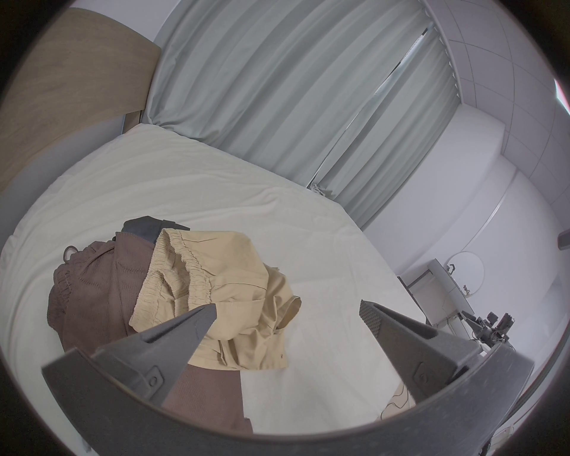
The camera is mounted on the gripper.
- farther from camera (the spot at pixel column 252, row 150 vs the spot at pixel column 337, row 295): the spot at pixel column 252, row 150
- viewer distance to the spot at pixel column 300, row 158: 49.0 in
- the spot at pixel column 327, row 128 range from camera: 42.8 in
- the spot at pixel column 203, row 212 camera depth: 17.2 in
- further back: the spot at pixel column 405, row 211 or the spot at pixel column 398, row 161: the spot at pixel column 405, row 211
